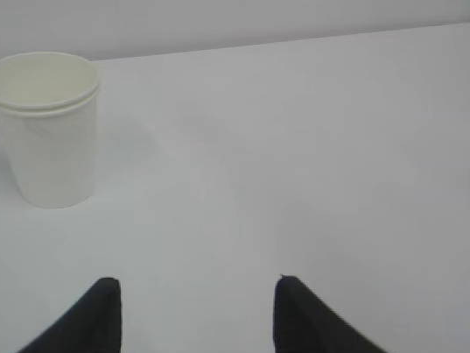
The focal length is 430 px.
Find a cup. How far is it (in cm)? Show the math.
Location: (38, 94)
Edges: (41, 52), (41, 207)
Size in pixels = 207 - 52 = 155 px
Actual size ≈ 10.4 cm
Depth = focal length * actual size / size in pixels = 430 * 10.4 / 155 = 28.9 cm
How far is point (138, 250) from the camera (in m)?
0.281
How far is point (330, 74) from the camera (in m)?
0.511
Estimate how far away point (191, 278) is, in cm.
26.8
